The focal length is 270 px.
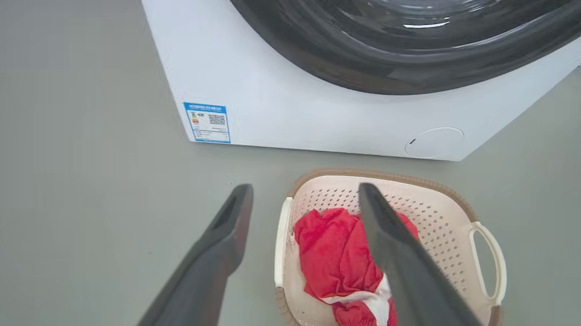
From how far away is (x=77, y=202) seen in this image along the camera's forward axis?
1.686 feet

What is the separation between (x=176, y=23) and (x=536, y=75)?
20.88 inches

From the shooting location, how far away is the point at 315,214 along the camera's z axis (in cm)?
50.3

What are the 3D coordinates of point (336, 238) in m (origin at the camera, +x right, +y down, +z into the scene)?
(0.084, 0.136, 0.469)

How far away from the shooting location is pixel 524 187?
0.642 meters

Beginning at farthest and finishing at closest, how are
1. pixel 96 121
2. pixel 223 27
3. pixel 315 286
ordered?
pixel 96 121 → pixel 315 286 → pixel 223 27

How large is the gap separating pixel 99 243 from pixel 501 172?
3.038 ft

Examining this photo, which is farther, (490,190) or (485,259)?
(490,190)

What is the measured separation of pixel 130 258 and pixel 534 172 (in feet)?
3.242

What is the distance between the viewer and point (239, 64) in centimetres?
40.4

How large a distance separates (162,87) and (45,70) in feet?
0.977

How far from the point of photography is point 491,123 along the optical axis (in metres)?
0.468

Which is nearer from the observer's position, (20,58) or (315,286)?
(315,286)

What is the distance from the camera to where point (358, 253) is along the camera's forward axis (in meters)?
0.431

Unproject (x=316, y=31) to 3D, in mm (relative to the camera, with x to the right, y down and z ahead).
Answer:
(32, -158, 321)

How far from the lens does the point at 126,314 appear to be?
0.420 m

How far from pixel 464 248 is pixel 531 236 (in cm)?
34.2

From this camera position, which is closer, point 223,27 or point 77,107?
point 223,27

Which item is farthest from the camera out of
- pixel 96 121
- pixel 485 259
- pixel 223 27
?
pixel 96 121

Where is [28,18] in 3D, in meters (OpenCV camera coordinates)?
(-0.766, -0.424, 0.801)

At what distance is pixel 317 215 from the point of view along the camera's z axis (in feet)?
1.652

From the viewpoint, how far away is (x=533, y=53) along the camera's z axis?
1.056 ft

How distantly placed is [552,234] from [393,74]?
2.007ft
